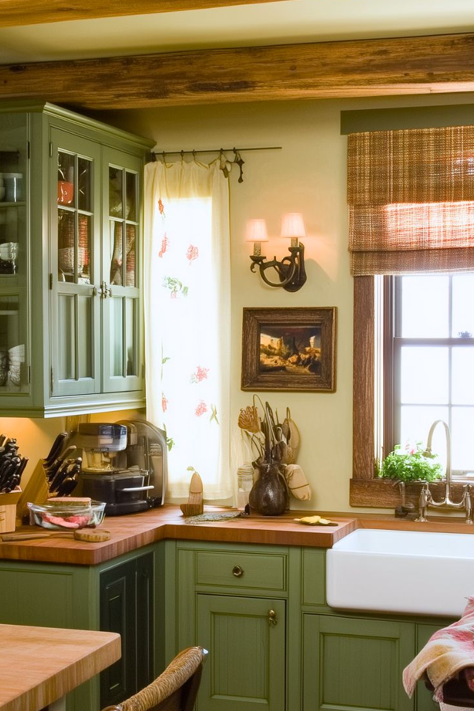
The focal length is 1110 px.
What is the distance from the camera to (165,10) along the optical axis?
3.21m

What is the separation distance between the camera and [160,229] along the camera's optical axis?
16.7 ft

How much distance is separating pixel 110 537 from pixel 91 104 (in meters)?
1.81

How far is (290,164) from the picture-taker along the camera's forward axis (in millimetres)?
5024

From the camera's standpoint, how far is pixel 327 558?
169 inches

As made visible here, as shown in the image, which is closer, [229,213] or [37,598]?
[37,598]

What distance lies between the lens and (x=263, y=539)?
4395mm

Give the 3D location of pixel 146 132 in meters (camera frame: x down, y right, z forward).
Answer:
(-1.04, -0.42, 5.20)

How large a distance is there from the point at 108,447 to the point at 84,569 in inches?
33.0

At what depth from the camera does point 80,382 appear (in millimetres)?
4454

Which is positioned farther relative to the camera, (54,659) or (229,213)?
(229,213)

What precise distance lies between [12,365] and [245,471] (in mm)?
1246

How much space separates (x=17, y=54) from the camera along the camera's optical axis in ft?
14.6

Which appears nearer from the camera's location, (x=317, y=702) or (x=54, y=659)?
(x=54, y=659)

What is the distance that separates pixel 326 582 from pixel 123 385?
4.17ft

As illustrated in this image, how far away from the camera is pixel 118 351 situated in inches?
191

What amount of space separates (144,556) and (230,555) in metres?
0.36

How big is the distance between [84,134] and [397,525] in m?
2.07

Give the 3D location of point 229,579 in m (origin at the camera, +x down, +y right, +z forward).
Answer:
(0.91, -0.03, 4.45)

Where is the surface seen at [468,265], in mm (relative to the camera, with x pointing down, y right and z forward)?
(-379, 975, 4746)

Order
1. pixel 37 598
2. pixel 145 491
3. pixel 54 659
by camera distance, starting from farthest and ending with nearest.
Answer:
pixel 145 491
pixel 37 598
pixel 54 659

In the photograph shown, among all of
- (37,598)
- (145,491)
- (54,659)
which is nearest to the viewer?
(54,659)

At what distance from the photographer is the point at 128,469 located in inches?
191
